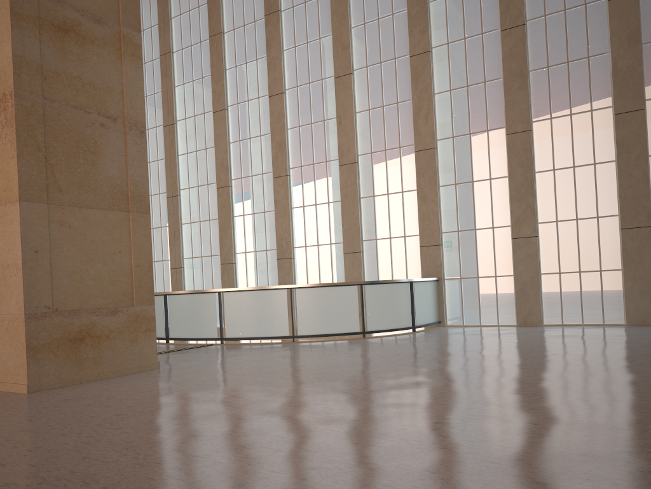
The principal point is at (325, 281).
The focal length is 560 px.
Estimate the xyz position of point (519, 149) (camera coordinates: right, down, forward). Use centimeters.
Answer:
(646, -437, 1871)

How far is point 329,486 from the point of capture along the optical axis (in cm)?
468

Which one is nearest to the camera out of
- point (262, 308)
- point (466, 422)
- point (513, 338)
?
point (466, 422)

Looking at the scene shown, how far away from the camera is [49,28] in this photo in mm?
11005

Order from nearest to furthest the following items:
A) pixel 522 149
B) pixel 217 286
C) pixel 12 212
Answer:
pixel 12 212 → pixel 522 149 → pixel 217 286

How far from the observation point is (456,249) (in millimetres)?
20090

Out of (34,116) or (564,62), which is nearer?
(34,116)

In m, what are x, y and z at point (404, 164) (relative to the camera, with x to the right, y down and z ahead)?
(2.97, -4.37, 21.08)

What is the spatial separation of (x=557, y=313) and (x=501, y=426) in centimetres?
1327

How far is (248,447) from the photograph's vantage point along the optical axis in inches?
235

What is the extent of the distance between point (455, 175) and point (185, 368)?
12161 mm

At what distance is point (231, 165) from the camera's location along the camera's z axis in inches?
1008

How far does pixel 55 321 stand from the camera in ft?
35.4

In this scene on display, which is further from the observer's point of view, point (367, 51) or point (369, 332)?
point (367, 51)

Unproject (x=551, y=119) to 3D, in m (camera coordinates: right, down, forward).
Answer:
(7.34, -5.25, 18.27)

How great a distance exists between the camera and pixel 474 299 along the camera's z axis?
19.8 meters

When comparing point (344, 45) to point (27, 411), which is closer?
point (27, 411)

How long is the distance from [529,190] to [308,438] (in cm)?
1492

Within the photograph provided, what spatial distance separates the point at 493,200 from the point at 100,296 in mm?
13316

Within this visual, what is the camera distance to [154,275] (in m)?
28.5

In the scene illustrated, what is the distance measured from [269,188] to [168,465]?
1992 centimetres

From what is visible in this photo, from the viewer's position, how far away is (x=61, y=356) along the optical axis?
35.6 feet

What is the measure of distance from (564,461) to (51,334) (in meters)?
9.31
